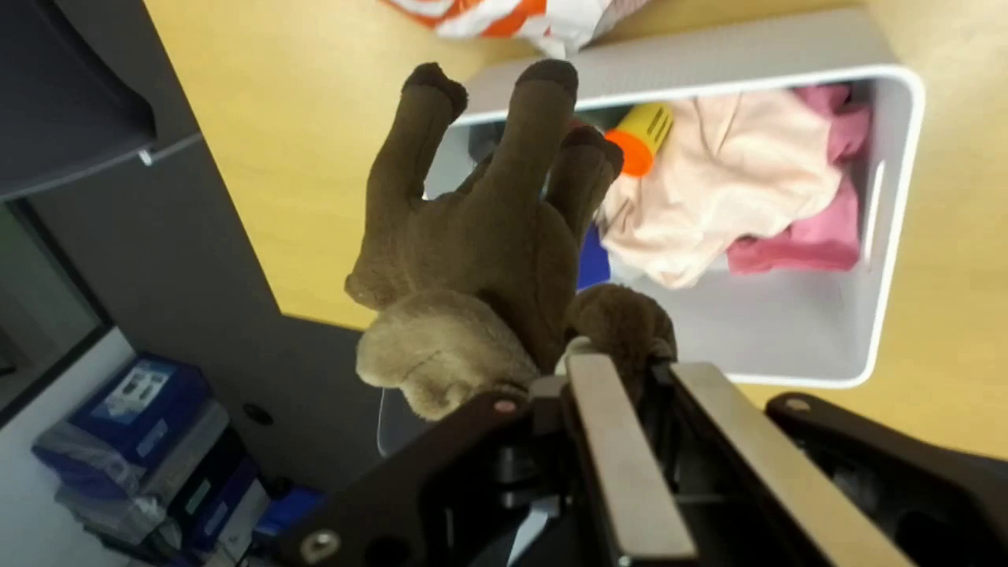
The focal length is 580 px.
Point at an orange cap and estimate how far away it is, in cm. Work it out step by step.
Location: (635, 154)
Endpoints: (622, 131), (643, 175)
Apparent span = √((643 - 622)² + (175 - 131)²) = 49 px
True span ≈ 4.3 cm
Distance = focal length × true span / apparent span = 580 × 4.3 / 49 = 50.9 cm
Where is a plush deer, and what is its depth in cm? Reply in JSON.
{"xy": [481, 236], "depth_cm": 18.1}
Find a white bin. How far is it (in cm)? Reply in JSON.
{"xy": [890, 236], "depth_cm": 42.3}
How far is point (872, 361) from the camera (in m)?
0.49
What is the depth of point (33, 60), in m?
0.84
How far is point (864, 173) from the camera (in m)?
0.50
